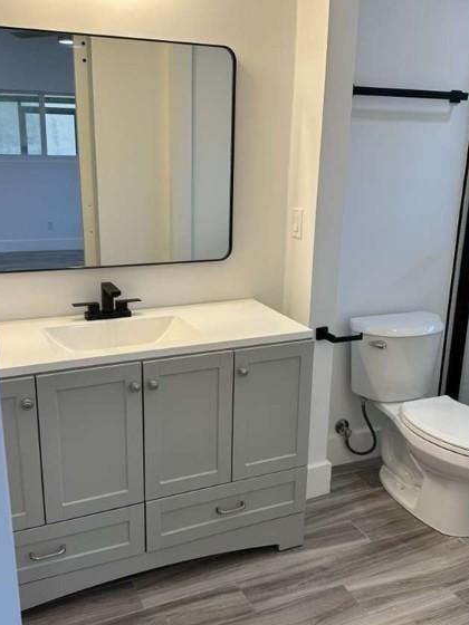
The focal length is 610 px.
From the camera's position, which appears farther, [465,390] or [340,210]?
[465,390]

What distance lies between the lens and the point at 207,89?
7.53 ft

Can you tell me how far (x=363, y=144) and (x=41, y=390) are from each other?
1683 millimetres

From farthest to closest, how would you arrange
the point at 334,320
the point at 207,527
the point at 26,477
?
the point at 334,320, the point at 207,527, the point at 26,477

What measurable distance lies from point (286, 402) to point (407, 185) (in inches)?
47.6

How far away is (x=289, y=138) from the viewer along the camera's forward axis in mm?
2488

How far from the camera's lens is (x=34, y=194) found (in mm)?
2074

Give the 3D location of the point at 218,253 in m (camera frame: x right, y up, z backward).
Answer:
(-0.07, 0.24, -2.46)

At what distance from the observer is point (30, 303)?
220 centimetres

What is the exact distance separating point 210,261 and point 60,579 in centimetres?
128

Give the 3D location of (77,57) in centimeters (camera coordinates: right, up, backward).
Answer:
(-53, 86, -206)

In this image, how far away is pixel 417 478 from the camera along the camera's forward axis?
8.71 feet

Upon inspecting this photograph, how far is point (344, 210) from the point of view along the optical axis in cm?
257

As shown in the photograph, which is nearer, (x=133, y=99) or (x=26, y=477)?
(x=26, y=477)

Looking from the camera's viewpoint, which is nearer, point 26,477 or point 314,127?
point 26,477

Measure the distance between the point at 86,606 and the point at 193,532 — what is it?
427 millimetres

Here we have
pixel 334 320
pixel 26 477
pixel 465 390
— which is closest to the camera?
pixel 26 477

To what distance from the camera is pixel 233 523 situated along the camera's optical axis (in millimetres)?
2202

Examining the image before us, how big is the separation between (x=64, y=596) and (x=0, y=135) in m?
1.55

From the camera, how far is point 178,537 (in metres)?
2.11

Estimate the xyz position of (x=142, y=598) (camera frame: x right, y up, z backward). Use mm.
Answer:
(-316, -982, -2070)

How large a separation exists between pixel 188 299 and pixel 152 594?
1.10 m

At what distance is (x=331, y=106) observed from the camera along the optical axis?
2.29m
